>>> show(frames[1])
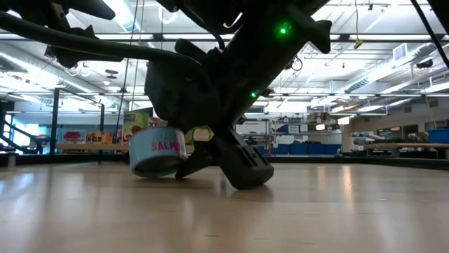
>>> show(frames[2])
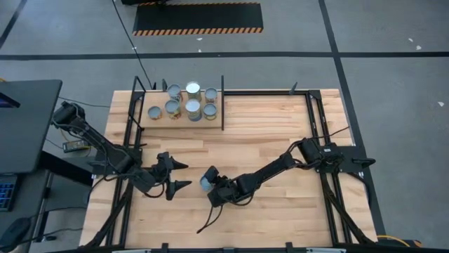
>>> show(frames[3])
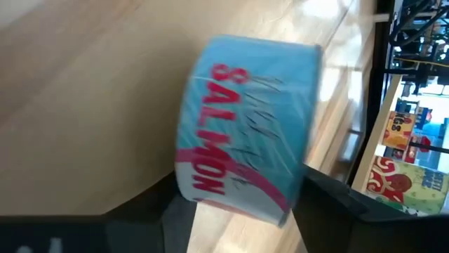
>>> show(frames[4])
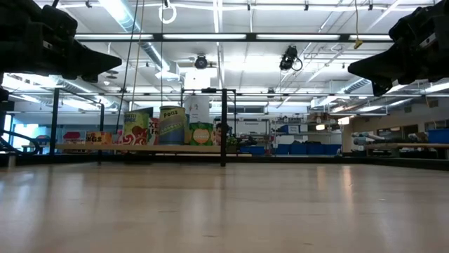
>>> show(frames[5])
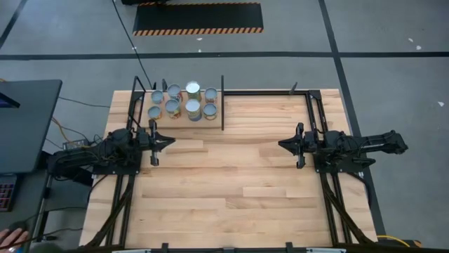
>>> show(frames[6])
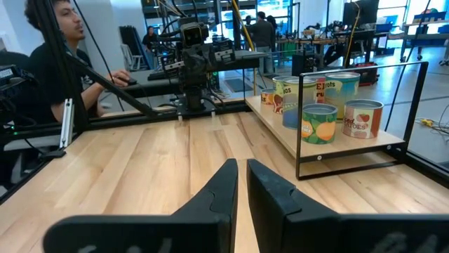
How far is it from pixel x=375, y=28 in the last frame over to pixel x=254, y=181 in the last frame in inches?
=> approx. 198.1 inches
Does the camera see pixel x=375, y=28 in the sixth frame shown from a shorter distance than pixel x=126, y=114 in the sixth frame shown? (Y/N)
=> N
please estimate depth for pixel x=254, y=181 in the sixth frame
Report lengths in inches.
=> approx. 3.5 inches
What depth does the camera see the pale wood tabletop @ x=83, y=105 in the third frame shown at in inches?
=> approx. 2.5 inches
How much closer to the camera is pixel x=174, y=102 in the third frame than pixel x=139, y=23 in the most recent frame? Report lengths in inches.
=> 174.1 inches
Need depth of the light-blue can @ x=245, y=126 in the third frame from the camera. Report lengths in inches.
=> approx. 2.4 inches
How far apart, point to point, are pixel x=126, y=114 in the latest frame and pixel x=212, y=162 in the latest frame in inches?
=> approx. 17.5 inches
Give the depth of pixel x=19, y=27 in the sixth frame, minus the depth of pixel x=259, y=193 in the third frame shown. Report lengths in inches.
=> 118.9 inches
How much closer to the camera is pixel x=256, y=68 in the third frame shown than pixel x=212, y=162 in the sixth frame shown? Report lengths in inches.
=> 16.2 inches
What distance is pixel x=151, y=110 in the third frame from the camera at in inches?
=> approx. 3.1 inches
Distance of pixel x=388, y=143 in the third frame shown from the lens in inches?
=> approx. 14.2 inches
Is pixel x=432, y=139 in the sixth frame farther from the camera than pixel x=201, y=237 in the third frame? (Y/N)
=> Y
